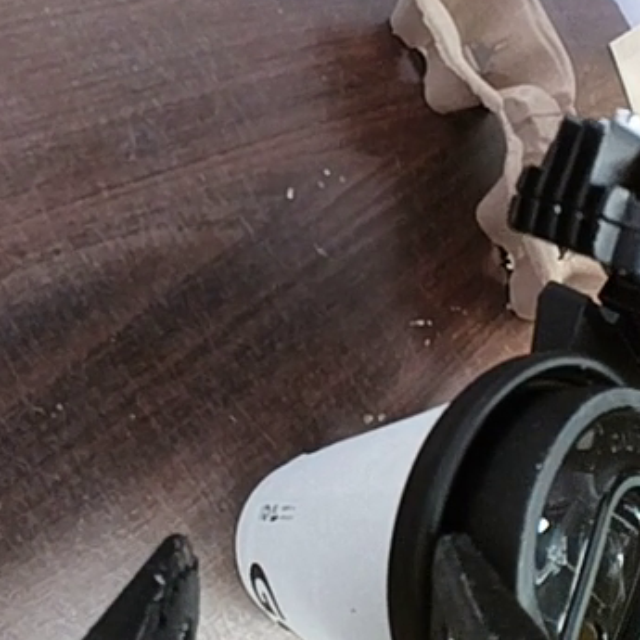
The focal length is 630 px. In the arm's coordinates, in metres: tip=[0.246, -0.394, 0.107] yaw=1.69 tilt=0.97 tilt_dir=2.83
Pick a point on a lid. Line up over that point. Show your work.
Lid: at (572, 505)
Where the gripper would land: (145, 531)
Gap right in the picture ≈ 0.040 m
Gap up in the picture ≈ 0.008 m
Picture right, in the arm's axes = (cos(yaw), sin(yaw)) = (cos(1.69), sin(1.69)) = (-0.119, 0.993)
Picture up, in the arm's axes = (-sin(yaw), cos(yaw)) = (-0.993, -0.119)
Move = gap right · picture right + gap up · picture up = 0.040 · (-0.119, 0.993) + 0.008 · (-0.993, -0.119) = (-0.013, 0.039) m
Target = tip + move = (0.246, -0.394) + (-0.013, 0.039) = (0.233, -0.355) m
Length of the move = √((-0.013)² + 0.039²) = 0.041 m
Lined up to begin with (within 0.02 m)? 0.041 ≥ 0.02, so no
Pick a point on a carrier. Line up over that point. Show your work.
Carrier: at (481, 39)
Where the gripper would land: (145, 531)
Gap right in the picture ≈ 0.157 m
Gap up in the picture ≈ 0.250 m
Picture right, in the arm's axes = (cos(yaw), sin(yaw)) = (cos(1.69), sin(1.69)) = (-0.119, 0.993)
Picture up, in the arm's axes = (-sin(yaw), cos(yaw)) = (-0.993, -0.119)
Move = gap right · picture right + gap up · picture up = 0.157 · (-0.119, 0.993) + 0.250 · (-0.993, -0.119) = (-0.267, 0.126) m
Target = tip + move = (0.246, -0.394) + (-0.267, 0.126) = (-0.021, -0.268) m
Length of the move = √((-0.267)² + 0.126²) = 0.295 m
Lined up to begin with (within 0.02 m)? 0.295 ≥ 0.02, so no
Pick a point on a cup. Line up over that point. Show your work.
Cup: at (338, 540)
Where the gripper would land: (145, 531)
Gap right in the picture ≈ 0.024 m
Gap up in the picture ≈ 0.002 m
Picture right, in the arm's axes = (cos(yaw), sin(yaw)) = (cos(1.69), sin(1.69)) = (-0.119, 0.993)
Picture up, in the arm's axes = (-sin(yaw), cos(yaw)) = (-0.993, -0.119)
Move = gap right · picture right + gap up · picture up = 0.024 · (-0.119, 0.993) + 0.002 · (-0.993, -0.119) = (-0.005, 0.024) m
Target = tip + move = (0.246, -0.394) + (-0.005, 0.024) = (0.241, -0.370) m
Length of the move = √((-0.005)² + 0.024²) = 0.025 m
Lined up to begin with (within 0.02 m)? 0.025 ≥ 0.02, so no
